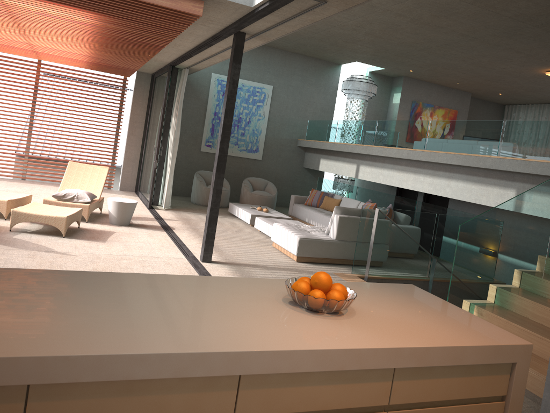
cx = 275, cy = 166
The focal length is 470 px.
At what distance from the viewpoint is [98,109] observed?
17.4 meters

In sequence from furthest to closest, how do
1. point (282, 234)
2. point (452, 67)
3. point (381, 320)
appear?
point (452, 67) → point (282, 234) → point (381, 320)

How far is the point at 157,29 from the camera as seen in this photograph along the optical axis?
577 cm

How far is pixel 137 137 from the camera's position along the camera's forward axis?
11.8m

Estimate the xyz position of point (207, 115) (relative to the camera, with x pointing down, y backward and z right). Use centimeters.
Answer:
(-133, -1236, -177)

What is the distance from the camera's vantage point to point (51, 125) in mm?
11068

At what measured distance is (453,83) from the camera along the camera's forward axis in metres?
13.9

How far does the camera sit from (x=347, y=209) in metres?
7.20

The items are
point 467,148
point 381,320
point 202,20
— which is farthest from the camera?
point 467,148

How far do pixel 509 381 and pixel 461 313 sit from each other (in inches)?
14.6

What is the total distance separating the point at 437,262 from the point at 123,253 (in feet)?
15.1

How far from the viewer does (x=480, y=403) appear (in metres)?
1.98

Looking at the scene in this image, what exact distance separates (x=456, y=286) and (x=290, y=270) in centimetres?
230

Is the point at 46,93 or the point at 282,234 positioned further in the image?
the point at 46,93

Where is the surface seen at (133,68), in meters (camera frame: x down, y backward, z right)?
(-2.01, -9.73, -2.90)

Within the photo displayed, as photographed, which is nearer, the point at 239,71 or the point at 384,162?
the point at 239,71

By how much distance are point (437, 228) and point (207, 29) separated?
4.43 metres

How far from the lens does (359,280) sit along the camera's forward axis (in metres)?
6.36

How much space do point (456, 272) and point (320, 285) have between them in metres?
3.10

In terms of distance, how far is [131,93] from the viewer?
773 inches

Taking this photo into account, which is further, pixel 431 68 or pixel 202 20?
pixel 431 68

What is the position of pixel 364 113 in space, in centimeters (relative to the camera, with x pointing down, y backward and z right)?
(-152, -1351, 254)

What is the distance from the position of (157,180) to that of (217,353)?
8.89 metres
